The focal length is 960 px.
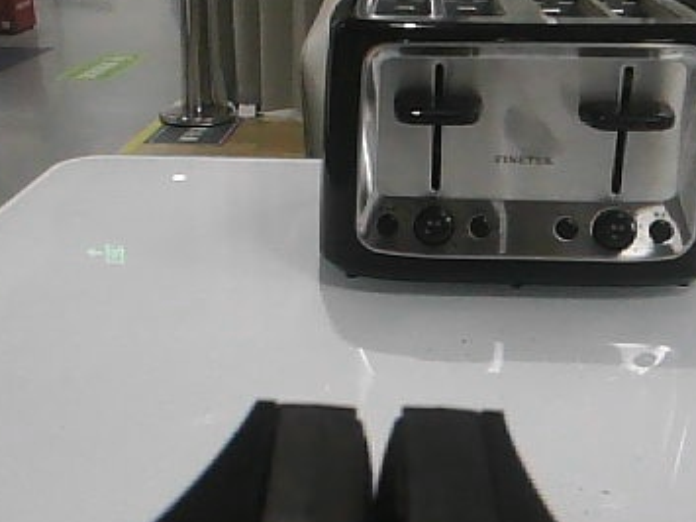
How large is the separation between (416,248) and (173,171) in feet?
1.16

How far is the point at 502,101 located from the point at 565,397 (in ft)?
0.63

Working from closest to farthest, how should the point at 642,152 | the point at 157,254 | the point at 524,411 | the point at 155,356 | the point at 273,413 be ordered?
the point at 273,413 → the point at 524,411 → the point at 155,356 → the point at 642,152 → the point at 157,254

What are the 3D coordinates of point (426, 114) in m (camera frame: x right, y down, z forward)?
(0.047, -0.088, 0.578)

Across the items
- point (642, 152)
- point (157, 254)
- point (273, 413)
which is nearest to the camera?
point (273, 413)

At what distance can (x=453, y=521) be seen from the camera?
0.09 meters

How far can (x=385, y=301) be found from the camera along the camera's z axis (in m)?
0.62

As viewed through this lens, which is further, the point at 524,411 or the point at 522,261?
the point at 522,261

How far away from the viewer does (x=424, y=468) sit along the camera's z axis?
10.1 centimetres

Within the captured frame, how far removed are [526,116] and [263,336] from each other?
0.21 m

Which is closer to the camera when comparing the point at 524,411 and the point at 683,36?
the point at 524,411

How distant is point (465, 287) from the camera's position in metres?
0.65

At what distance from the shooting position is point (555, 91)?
0.59 m

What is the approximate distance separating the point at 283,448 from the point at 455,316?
0.50 m

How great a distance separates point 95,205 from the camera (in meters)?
0.81

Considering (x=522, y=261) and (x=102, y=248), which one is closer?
(x=522, y=261)

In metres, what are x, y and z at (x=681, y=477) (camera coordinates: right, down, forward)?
(0.154, 0.100, 0.440)

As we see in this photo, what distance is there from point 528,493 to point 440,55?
1.665 feet

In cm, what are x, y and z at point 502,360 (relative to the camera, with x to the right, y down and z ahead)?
(8.9, 5.7, 54.8)

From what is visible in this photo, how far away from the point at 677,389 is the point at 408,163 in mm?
212

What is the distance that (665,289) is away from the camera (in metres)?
0.64

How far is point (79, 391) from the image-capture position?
0.52m

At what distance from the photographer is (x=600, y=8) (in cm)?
64.7
